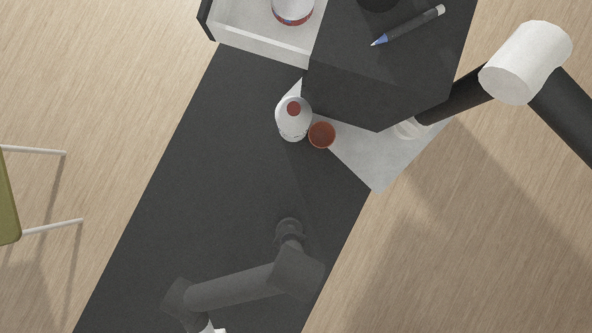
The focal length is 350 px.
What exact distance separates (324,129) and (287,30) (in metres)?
0.39

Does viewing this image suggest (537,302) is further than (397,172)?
Yes

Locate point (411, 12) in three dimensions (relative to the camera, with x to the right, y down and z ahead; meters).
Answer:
(0.194, -0.260, 0.583)

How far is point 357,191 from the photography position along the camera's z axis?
104.3 centimetres

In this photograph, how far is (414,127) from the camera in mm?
906

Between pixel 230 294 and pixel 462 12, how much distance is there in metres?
0.60

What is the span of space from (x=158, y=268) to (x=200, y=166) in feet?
1.07

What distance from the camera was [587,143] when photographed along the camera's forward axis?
51.3 centimetres

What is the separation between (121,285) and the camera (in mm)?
1030

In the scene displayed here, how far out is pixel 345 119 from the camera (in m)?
1.00

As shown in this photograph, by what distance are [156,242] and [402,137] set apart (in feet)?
2.60

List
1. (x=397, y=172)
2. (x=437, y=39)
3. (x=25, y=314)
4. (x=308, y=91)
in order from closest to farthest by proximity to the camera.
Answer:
(x=437, y=39) → (x=308, y=91) → (x=397, y=172) → (x=25, y=314)

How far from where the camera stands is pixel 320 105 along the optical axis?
907 millimetres

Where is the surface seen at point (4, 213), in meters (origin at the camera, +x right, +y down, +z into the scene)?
(-1.207, 0.193, 1.433)

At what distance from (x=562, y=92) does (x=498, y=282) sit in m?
1.77

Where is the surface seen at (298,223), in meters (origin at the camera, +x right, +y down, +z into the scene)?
(0.007, 0.166, 1.004)

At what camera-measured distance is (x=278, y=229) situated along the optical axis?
100.3 cm

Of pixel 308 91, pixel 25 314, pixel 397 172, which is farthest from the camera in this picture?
pixel 25 314

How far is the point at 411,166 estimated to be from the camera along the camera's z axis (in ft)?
6.29

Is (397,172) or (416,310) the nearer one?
(397,172)

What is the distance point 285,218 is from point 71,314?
160.5 centimetres

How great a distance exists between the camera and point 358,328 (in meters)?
1.90

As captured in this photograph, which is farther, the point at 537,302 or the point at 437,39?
the point at 537,302
